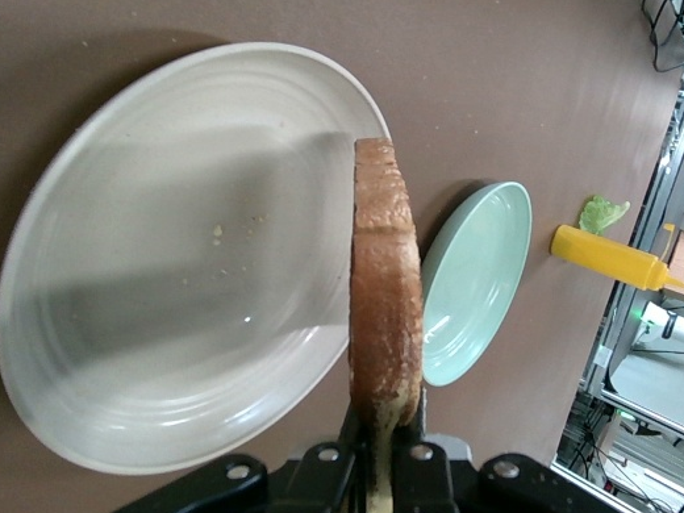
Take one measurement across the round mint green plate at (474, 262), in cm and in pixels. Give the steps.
Real size ≈ 19.1 cm
Edges: (431, 382), (503, 183)
Size in pixels = √((503 − 431)² + (382 − 183)²) = 212 px
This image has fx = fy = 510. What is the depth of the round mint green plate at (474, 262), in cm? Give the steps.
Distance = focal length × real size / size in pixels = 510 × 19.1 / 212 = 45.9 cm
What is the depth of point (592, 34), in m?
0.601
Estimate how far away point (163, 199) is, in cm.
20.6
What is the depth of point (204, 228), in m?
0.227
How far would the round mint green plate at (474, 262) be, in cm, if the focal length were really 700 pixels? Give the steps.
Distance = focal length × real size / size in pixels = 700 × 19.1 / 212 = 63.1 cm
